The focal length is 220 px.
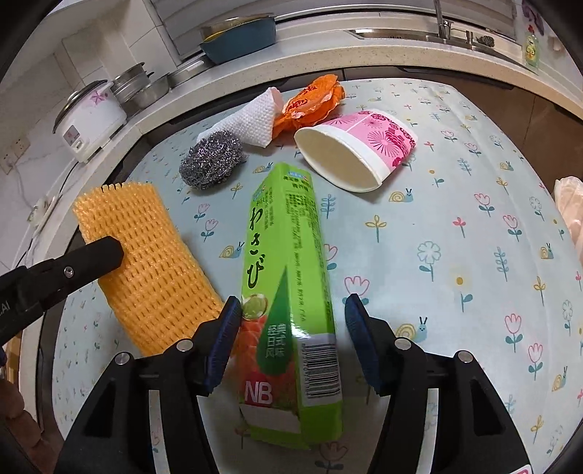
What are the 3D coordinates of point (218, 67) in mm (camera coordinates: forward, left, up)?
(513, 231, 553)

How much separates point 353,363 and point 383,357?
0.132 feet

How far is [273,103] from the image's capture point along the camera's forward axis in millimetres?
185

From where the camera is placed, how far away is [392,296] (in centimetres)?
11.7

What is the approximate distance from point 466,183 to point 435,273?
92 millimetres

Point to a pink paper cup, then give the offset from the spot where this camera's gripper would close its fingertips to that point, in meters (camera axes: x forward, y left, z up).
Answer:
(360,149), offset (0.008, -0.044, 0.101)

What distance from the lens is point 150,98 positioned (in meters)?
0.529

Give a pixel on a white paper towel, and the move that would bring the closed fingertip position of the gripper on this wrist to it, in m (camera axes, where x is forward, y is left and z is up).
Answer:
[251, 122], offset (0.076, 0.044, 0.162)

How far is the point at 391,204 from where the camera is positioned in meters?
0.151

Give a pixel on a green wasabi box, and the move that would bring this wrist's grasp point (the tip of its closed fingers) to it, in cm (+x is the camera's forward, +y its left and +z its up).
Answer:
[288, 277], offset (-2.1, 0.3, 2.1)

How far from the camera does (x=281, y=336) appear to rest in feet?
0.314

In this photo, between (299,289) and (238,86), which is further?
(238,86)

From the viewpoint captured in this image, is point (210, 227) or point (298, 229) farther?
point (210, 227)

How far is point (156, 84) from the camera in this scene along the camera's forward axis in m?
0.510

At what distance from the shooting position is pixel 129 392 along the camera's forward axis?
4.6cm

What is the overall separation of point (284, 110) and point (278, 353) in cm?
26.5

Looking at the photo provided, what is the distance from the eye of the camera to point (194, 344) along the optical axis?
0.074 m

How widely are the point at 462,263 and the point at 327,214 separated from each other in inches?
3.99

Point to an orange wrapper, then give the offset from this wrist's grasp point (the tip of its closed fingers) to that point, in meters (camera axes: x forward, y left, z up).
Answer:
(313, 100), offset (0.084, -0.022, 0.197)

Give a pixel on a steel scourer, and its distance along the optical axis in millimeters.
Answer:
(213, 158), 190 millimeters

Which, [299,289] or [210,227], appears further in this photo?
[210,227]

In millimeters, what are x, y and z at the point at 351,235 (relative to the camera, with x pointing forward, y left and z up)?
(147, -39, 6)
